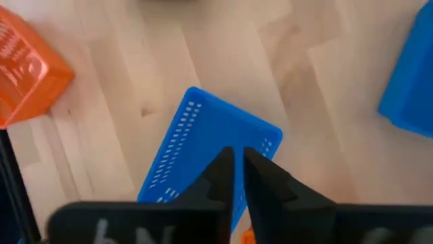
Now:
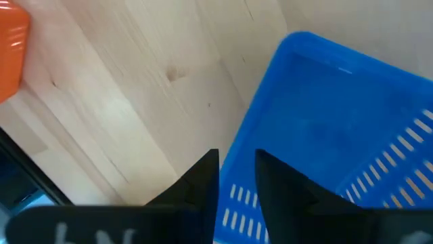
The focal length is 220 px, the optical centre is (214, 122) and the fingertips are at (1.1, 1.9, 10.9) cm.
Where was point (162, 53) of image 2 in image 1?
[139, 98]
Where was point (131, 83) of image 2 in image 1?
[119, 115]
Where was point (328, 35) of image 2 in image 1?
[218, 91]
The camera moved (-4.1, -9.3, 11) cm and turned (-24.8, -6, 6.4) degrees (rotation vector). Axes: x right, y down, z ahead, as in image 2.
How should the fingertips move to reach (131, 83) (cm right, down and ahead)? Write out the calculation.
Same point in image 1: (119, 115)
Lens distortion: small
Without the rotation = (119, 115) rotated by (24.8, 6, -6.4) degrees = (132, 25)
Parallax in y = 25 − 83 = -58 px
Pixels from centre = 25 − 122 = -97 px
Depth = (focal length × move down − pixels from centre × move ahead) ÷ parallax = (220 × (-9.3) − (-97) × 11) ÷ (-58) = (-2046 − (-1067)) ÷ (-58) = -979 ÷ (-58) = 16.9 cm
Right of the camera = (x − centre x) × depth ÷ focal length = (131 − 214) × 16.9 ÷ 220 = -6.4 cm
Down from the camera = (y − centre y) × depth ÷ focal length = (83 − 122) × 16.9 ÷ 220 = -3.0 cm
Offset = (right, down, depth) − fingertips = (-6.4, -3.0, 16.9) − (1.1, 1.9, 10.9) = (-7.5, -4.9, 6.0) cm
Would the fingertips close on that exact spot? no
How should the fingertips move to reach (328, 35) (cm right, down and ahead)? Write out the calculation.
Same point in image 1: (218, 91)
Lens distortion: small
Without the rotation = (218, 91) rotated by (24.8, 6, -6.4) degrees = (234, -22)
Parallax in x = 234 − 328 = -94 px
Pixels from centre = 234 − 214 = 20 px
Depth = (focal length × move right − pixels from centre × move ahead) ÷ parallax = (220 × (-4.1) − 20 × 11) ÷ (-94) = (-902 − 220) ÷ (-94) = -1122 ÷ (-94) = 11.9 cm
Right of the camera ≈ 6.3 cm
Down from the camera ≈ -4.8 cm
Offset = (right, down, depth) − fingertips = (6.3, -4.8, 11.9) − (1.1, 1.9, 10.9) = (5.2, -6.7, 1.0) cm
Would the fingertips close on that exact spot? no
